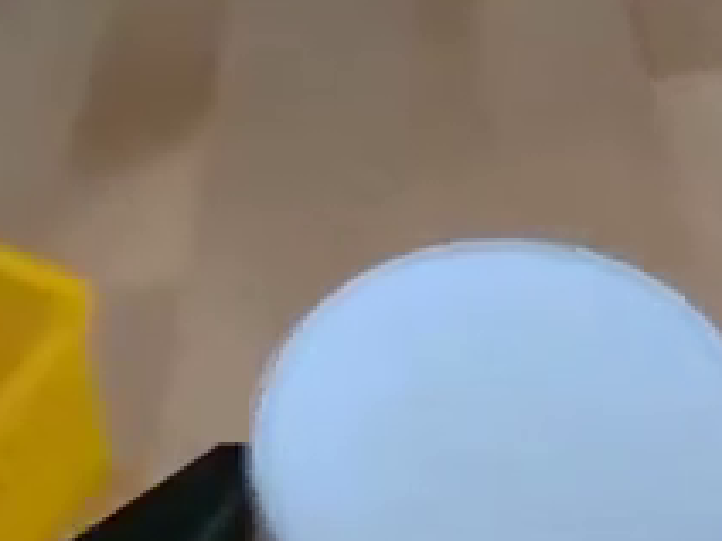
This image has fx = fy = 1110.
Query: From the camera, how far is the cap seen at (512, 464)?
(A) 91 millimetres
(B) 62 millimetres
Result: (A) 91 millimetres
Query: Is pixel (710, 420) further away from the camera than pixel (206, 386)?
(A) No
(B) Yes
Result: (A) No
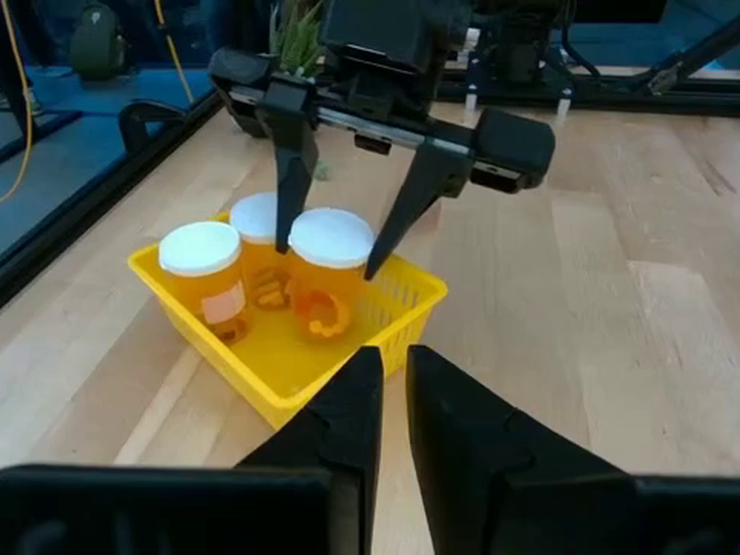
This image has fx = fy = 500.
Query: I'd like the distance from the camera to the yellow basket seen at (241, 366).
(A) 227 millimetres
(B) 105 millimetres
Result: (A) 227 millimetres
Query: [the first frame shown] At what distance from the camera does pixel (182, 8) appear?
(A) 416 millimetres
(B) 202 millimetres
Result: (A) 416 millimetres
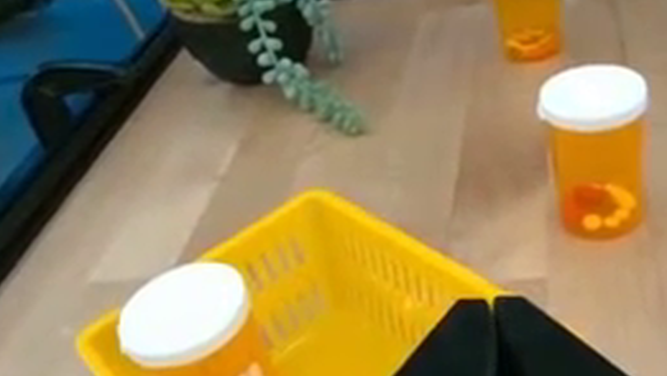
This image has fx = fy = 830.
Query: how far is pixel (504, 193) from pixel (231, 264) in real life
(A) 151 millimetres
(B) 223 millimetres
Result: (A) 151 millimetres
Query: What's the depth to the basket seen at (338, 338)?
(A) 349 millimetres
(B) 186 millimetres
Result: (A) 349 millimetres
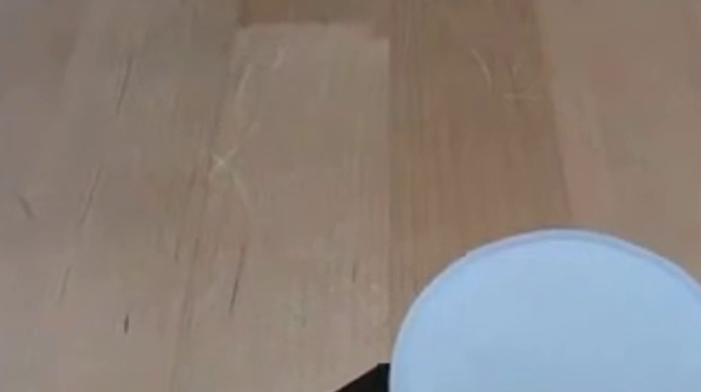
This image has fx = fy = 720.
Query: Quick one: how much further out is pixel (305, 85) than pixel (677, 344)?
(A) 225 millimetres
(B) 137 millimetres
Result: (B) 137 millimetres
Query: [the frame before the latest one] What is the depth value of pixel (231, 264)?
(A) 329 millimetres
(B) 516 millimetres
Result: (A) 329 millimetres
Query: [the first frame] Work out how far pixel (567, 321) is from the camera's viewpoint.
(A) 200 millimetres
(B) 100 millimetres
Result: (B) 100 millimetres
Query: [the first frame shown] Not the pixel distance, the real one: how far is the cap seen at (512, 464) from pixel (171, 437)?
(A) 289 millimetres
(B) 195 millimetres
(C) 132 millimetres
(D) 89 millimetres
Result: (B) 195 millimetres
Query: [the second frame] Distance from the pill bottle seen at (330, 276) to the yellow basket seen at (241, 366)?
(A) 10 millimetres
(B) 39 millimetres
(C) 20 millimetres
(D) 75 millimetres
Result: (D) 75 millimetres
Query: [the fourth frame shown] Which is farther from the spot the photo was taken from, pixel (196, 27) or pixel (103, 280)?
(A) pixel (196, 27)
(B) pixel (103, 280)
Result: (A) pixel (196, 27)
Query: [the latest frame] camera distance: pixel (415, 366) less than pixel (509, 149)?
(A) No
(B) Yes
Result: (B) Yes
